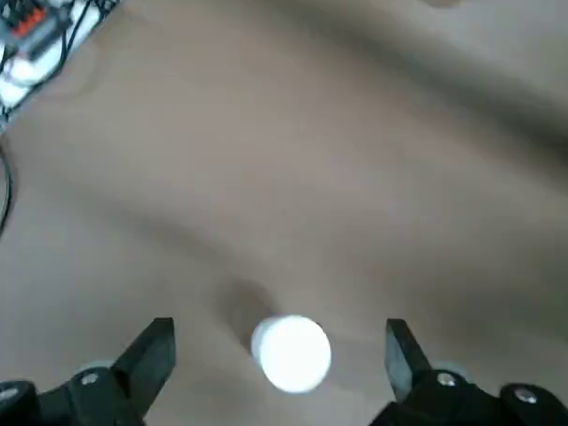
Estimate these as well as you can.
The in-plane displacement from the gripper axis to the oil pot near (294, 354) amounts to 0.1 cm to the right and 8.5 cm down.
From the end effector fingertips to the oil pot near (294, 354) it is 15.2 cm.
